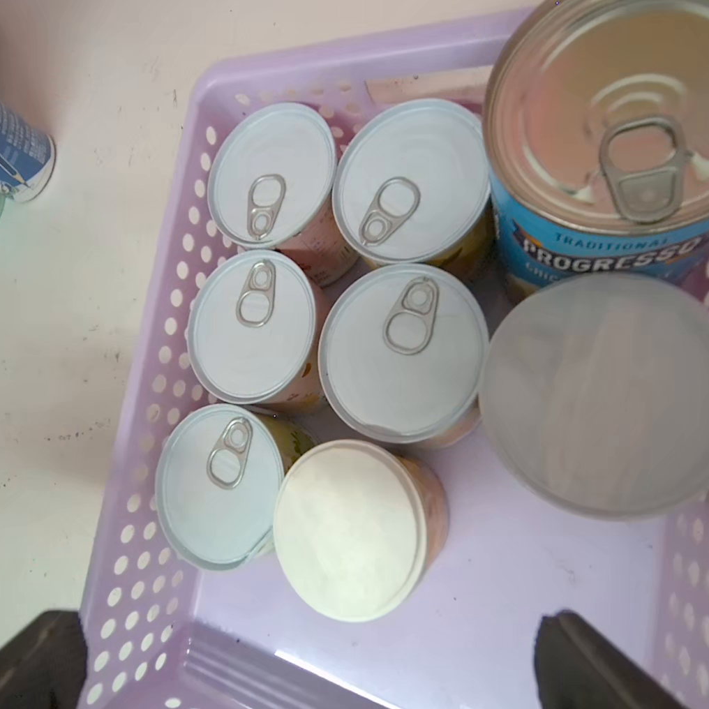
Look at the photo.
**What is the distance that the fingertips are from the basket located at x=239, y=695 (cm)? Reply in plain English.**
It's 22.6 cm.

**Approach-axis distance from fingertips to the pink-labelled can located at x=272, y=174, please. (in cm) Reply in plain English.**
Close to 20.5 cm.

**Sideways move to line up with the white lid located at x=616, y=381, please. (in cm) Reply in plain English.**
9.8 cm right, roughly.

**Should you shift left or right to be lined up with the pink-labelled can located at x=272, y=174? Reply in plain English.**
Left, that's it.

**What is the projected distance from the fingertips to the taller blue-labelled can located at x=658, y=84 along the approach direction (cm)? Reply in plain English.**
Roughly 10.3 cm.

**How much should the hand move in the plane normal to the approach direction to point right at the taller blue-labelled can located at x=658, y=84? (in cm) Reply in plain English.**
It's 10.3 cm right and 9.8 cm up in the gripper's frame.

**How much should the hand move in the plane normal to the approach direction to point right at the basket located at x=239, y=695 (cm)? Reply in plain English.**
The sideways and vertical offset from the gripper's axis to the basket located at x=239, y=695 is 4.7 cm left and 19.4 cm down.

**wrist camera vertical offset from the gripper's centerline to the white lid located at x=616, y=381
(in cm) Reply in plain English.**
1.7 cm up.

